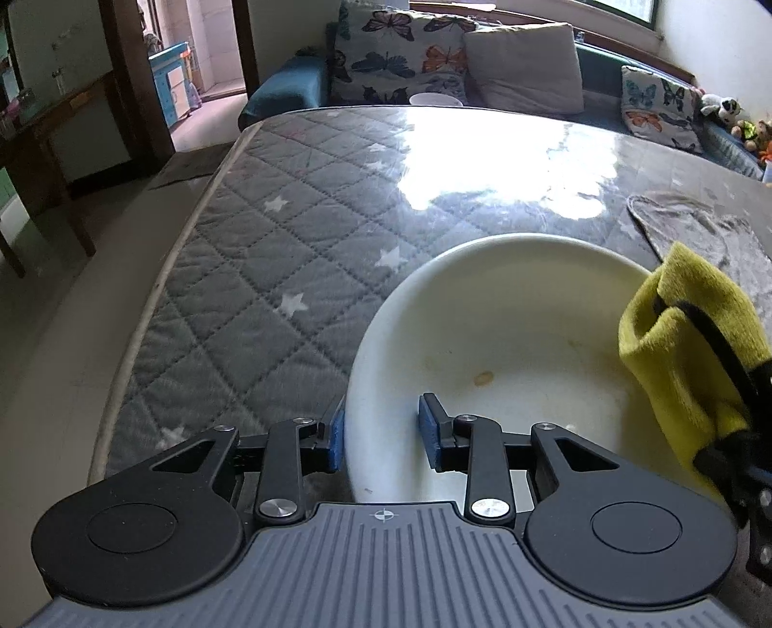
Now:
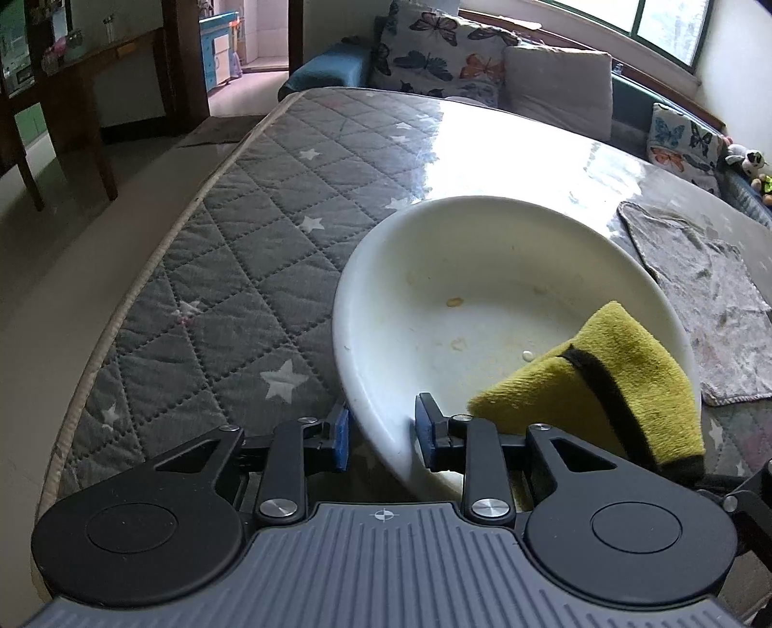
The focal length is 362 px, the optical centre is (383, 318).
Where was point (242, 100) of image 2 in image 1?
[207, 130]
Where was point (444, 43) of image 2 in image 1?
[400, 39]
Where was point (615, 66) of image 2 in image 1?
[577, 35]
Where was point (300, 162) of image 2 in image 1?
[266, 216]
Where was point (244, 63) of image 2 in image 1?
[202, 92]
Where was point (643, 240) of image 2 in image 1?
[661, 241]
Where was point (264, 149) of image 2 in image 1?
[223, 204]
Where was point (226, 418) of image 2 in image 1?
hidden
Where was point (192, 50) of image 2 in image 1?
[146, 89]
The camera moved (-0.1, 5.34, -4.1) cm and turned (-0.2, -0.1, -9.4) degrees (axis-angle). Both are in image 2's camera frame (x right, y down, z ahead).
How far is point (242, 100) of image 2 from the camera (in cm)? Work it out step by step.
Match in image 1: (207, 130)
Lens distortion: too large to triangulate
Depth by eye ≈ 216.1 cm
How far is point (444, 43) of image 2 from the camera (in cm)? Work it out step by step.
Match in image 1: (400, 39)
Lens distortion: too large to triangulate
Depth by eye ≈ 122.7 cm
